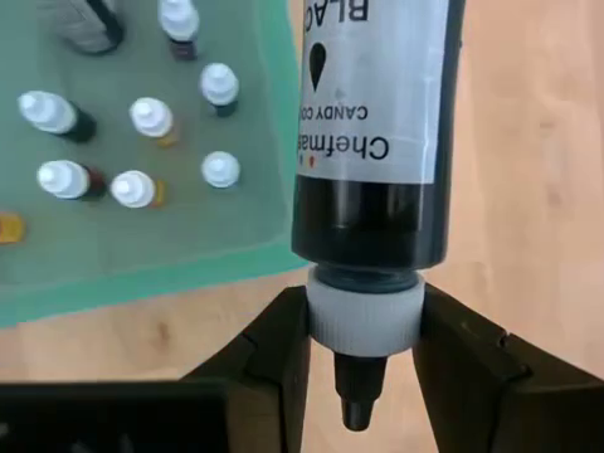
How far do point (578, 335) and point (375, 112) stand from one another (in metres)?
0.267

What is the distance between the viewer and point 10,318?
0.218m

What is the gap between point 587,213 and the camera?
0.260m

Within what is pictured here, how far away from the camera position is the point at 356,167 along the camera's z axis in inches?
3.10

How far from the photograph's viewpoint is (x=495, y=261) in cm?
25.2

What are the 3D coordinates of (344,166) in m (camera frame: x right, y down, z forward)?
(0.008, -0.012, 0.080)

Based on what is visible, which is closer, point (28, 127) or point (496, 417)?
point (496, 417)

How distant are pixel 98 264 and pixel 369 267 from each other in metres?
0.189

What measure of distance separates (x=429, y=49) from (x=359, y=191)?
0.030 m

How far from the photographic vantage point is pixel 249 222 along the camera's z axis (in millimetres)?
233

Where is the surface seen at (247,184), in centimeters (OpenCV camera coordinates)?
(-3.1, -2.4, 23.3)

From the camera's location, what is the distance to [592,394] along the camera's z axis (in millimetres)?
43

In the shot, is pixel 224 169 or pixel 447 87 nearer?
pixel 447 87

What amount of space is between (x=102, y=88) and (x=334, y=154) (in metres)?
0.192

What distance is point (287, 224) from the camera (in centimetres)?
23.7

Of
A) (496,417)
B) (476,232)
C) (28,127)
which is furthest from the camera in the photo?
(476,232)

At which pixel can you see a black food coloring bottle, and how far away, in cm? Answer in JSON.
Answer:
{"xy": [374, 139], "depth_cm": 7.7}

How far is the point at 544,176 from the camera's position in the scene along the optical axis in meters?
0.256
